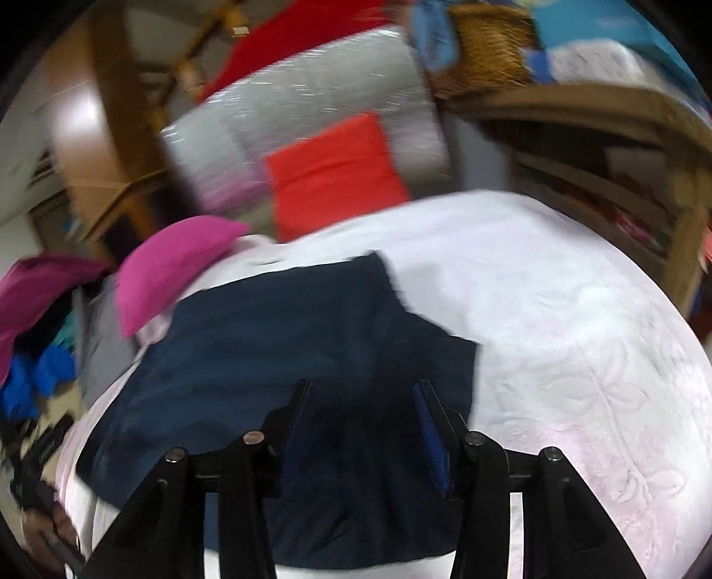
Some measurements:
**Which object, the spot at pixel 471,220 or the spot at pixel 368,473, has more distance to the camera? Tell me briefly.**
the spot at pixel 471,220

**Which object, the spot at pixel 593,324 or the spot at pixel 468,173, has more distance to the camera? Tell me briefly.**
the spot at pixel 468,173

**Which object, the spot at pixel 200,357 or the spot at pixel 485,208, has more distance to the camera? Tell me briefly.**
the spot at pixel 485,208

